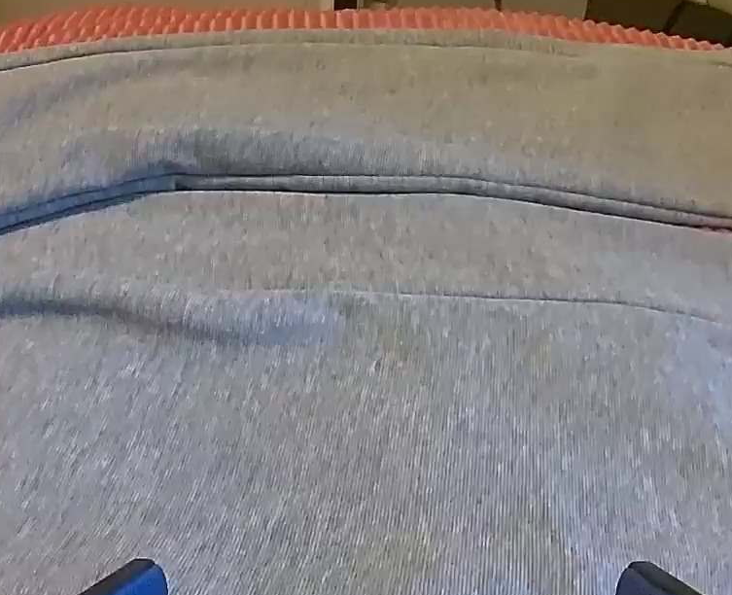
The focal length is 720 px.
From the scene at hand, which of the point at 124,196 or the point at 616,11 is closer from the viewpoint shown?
the point at 124,196

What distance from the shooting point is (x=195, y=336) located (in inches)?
10.89

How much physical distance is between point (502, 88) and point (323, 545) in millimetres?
357

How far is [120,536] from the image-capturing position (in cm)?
21.3

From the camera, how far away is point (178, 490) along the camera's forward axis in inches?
8.99

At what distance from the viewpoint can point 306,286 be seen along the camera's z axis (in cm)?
30.2

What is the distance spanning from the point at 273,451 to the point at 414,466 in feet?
0.158

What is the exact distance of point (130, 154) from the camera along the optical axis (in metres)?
0.348

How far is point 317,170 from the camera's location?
1.185 ft

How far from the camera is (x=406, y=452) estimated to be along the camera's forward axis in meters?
0.244

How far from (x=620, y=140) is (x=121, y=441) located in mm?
343

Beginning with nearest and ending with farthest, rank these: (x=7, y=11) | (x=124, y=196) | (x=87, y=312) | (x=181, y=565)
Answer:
(x=181, y=565) → (x=87, y=312) → (x=124, y=196) → (x=7, y=11)

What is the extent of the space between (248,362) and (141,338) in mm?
45

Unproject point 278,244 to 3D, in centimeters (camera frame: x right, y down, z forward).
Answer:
(-3.9, -2.4, 32.4)

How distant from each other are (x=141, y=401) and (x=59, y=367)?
39mm

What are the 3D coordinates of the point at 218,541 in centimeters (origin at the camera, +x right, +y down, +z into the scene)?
(-4.7, 7.5, 21.5)

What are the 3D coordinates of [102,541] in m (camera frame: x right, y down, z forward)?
(-0.085, 0.075, 0.211)

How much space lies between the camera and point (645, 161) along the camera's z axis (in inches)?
16.15

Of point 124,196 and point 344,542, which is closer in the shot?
point 344,542

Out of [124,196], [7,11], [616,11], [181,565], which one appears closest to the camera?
[181,565]

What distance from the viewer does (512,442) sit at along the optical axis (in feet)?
0.820

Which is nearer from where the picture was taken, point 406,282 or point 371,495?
point 371,495

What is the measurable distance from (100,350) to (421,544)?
0.470 feet
